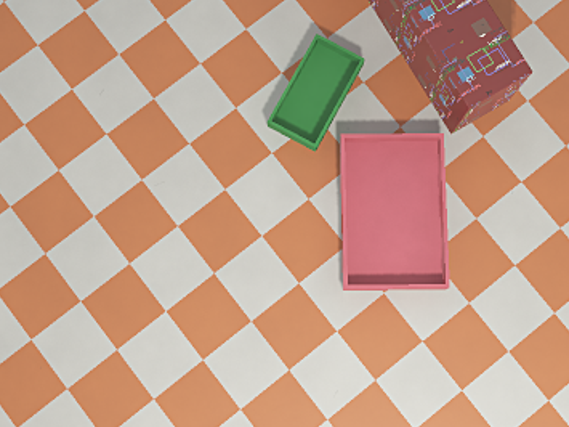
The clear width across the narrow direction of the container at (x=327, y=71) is 40 millimetres.
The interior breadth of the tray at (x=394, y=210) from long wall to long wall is 76 millimetres.
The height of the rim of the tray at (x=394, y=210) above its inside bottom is 17 millimetres.
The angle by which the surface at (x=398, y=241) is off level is 0 deg.
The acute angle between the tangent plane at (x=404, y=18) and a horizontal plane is 89 deg.
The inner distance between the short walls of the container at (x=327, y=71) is 79 millimetres.
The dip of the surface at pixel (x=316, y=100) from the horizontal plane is 0 deg.
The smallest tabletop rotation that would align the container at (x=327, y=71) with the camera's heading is 32 deg.
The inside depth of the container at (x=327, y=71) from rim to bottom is 14 millimetres.
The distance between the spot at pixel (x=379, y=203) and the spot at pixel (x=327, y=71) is 117 millimetres.
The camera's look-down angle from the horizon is 82 deg.
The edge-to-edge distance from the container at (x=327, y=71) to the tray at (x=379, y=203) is 12 millimetres.
